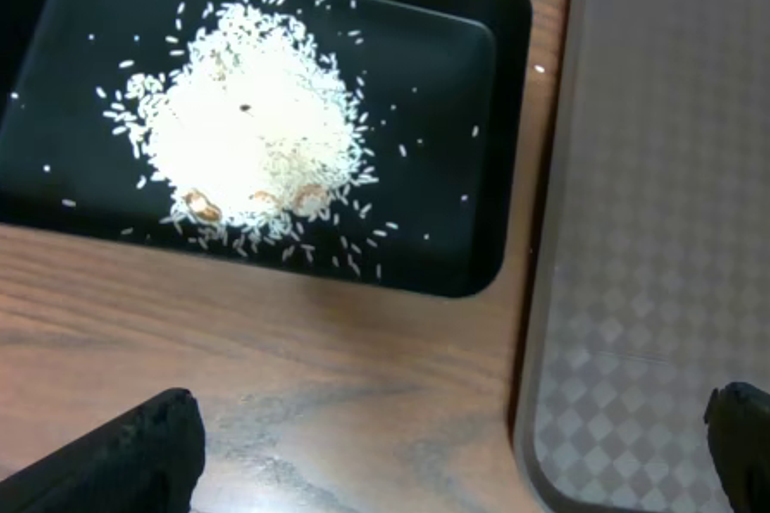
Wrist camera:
* **hand move to the black tray at pixel x=37, y=43:** left: 22.0 cm / up: 2.7 cm / forward: 23.3 cm
* **forward gap from the fingertips along the gripper's pointing direction to the brown tray at pixel x=760, y=260:** 23.1 cm
* **the brown tray at pixel x=760, y=260 horizontal side vs hand:** right
